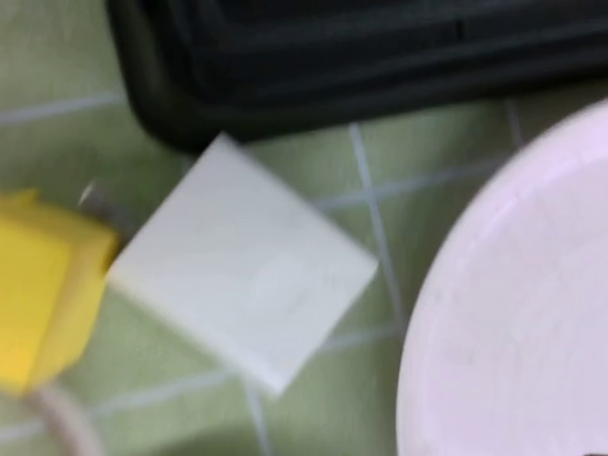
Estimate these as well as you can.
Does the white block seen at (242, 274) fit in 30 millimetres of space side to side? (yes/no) no
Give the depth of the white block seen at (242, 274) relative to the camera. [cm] That's 21.7 centimetres.
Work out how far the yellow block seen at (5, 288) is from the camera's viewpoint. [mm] Approximately 181 millimetres.
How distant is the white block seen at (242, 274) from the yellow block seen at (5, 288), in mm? approx 62 millimetres
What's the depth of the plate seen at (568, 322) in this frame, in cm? The depth is 25.6 centimetres.
